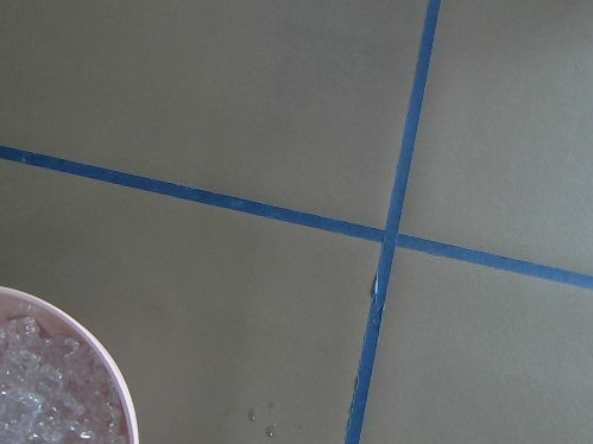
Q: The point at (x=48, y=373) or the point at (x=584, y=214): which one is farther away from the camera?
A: It's the point at (x=584, y=214).
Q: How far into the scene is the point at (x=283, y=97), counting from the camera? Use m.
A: Approximately 0.438 m.
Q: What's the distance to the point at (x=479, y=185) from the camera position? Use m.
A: About 0.436 m from the camera.
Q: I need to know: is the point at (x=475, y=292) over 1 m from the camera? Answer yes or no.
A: no
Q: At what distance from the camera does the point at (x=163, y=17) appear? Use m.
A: The depth is 0.443 m.
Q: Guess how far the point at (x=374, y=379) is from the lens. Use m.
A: I'd estimate 0.408 m.
